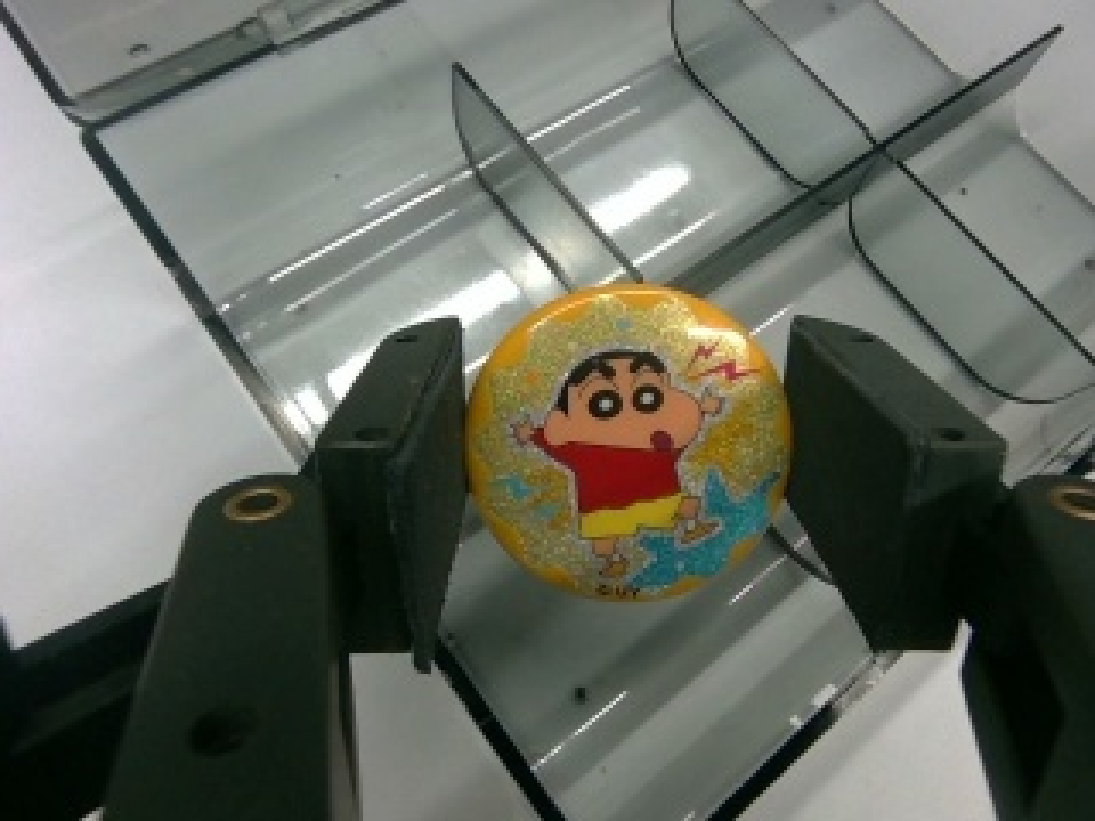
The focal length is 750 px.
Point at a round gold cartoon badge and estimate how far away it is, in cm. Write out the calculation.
Position in the image: (627, 432)
Endpoints: (467, 442), (788, 442)
Size in pixels = 788 - 467 = 321 px
Physical size ≈ 4.0 cm
Distance from the camera = focal length * physical size / size in pixels = 750 * 4.0 / 321 = 9.3 cm
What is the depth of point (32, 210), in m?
0.146
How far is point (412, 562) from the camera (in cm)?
7.3
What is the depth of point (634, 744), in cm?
12.6
